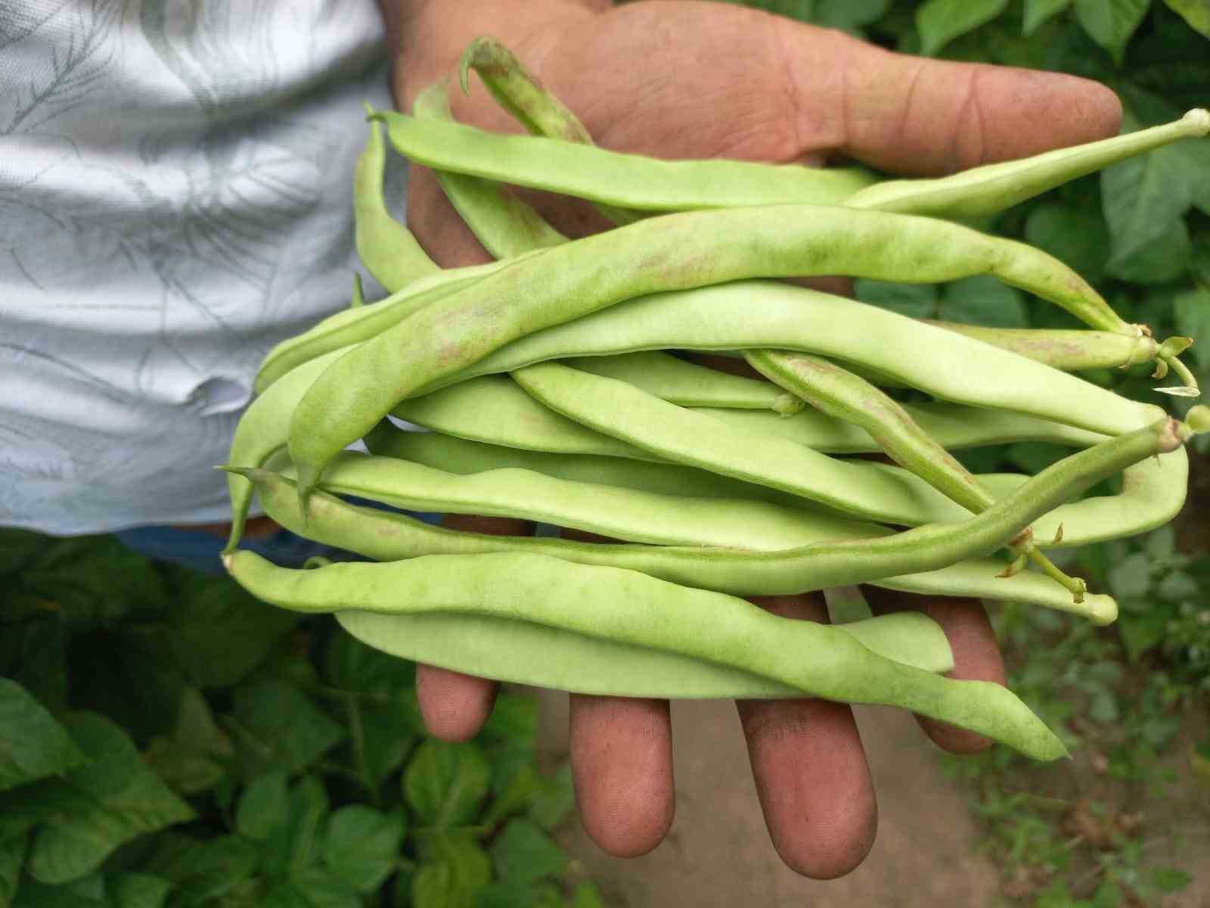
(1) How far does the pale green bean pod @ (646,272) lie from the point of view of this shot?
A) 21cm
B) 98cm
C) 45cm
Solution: A
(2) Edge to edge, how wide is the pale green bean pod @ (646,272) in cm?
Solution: 1cm.
